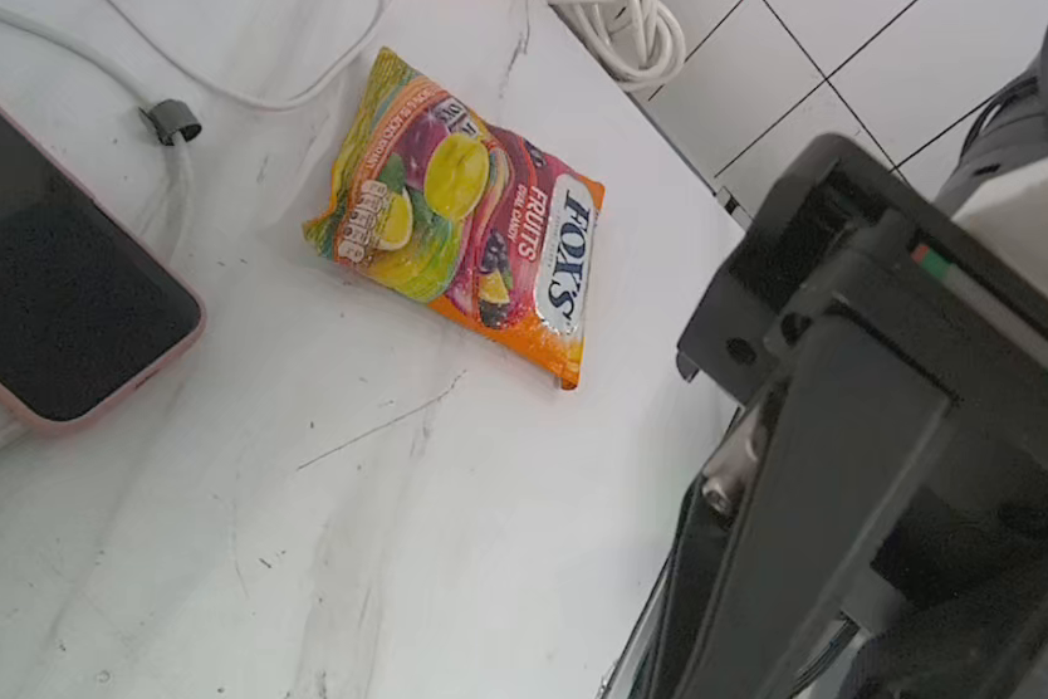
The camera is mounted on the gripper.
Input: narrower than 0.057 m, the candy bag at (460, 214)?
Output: Nope
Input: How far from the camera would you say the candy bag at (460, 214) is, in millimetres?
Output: 422
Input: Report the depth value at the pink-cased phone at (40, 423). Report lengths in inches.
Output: 11.6
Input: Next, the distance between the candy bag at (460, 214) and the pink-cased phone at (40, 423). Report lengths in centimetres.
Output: 19.6
